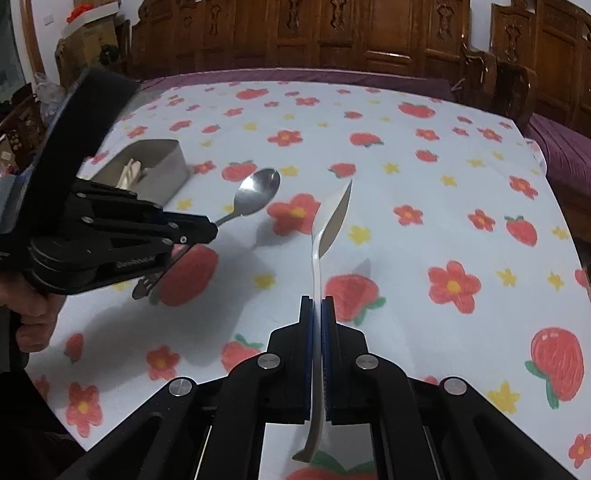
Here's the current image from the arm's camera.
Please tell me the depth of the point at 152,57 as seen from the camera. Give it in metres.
Close to 1.442 m.
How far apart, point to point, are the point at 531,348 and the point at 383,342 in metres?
Roughly 0.144 m.
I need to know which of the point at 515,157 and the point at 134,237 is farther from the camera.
Looks like the point at 515,157.
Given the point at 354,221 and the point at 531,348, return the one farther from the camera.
The point at 354,221 is deeper.
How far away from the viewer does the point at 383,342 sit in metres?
Around 0.205 m.
